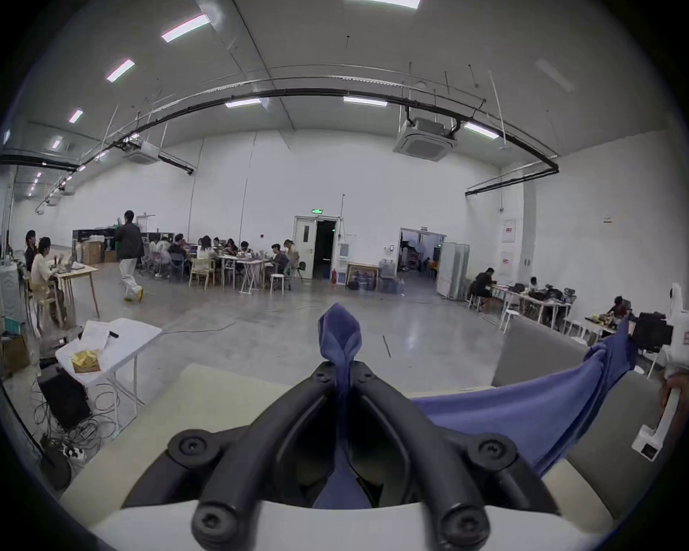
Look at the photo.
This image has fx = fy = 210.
range to the surface at (250, 229): 685 cm
range to the surface at (300, 121): 586 cm
range to the surface at (484, 182): 619 cm
range to the surface at (377, 329): 348 cm
